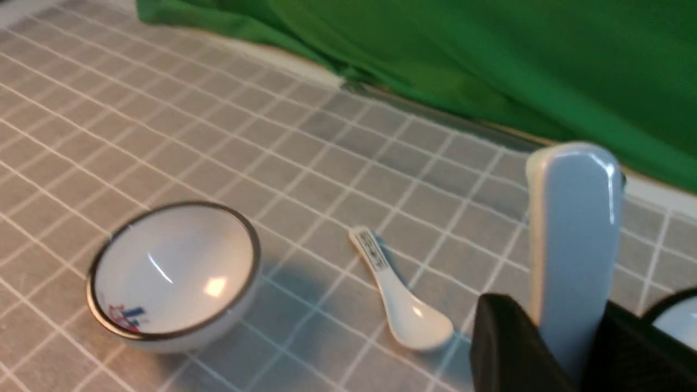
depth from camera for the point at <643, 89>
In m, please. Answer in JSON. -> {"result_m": 0.405}
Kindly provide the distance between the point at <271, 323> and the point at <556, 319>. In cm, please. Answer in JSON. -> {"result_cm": 28.2}
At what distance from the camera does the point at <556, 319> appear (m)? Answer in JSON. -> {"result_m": 0.101}
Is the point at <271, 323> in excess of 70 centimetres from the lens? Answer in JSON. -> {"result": false}
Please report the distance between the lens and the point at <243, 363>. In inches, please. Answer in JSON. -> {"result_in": 13.2}
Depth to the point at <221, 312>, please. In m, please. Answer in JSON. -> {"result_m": 0.303}
